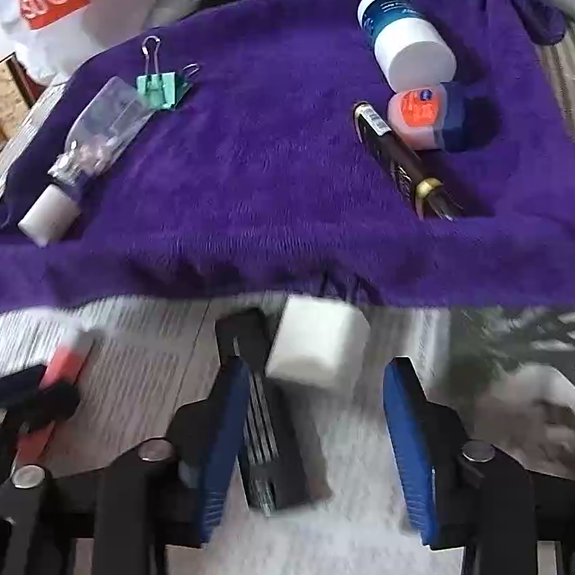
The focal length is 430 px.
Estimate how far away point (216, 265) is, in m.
0.16
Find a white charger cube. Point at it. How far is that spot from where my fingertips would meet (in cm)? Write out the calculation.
Where the fingertips would meet: at (319, 378), depth ~ 12.9 cm
White charger cube: at (319, 344), depth ~ 13.6 cm
Ahead = object depth - fingertip depth = 13.6 - 12.9 = 0.7 cm
Right of the fingertips ~ 0.0 cm
Down from the fingertips ~ -1.0 cm
Straight-line distance = sqrt(ahead**2 + right**2 + down**2) = sqrt(0.7**2 + 0.0**2 + (-1.0)**2) = 1.2 cm
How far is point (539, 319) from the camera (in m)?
0.14
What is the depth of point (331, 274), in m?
0.15
